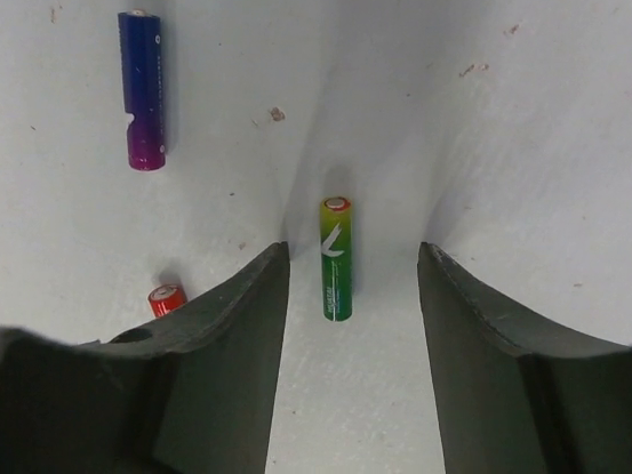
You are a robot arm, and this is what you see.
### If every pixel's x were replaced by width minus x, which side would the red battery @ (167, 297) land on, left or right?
Right.

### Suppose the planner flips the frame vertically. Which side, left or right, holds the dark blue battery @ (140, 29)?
Left.

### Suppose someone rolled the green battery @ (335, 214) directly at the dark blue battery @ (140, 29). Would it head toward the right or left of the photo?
Left.

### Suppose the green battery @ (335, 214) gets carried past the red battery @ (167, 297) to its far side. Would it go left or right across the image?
Left.

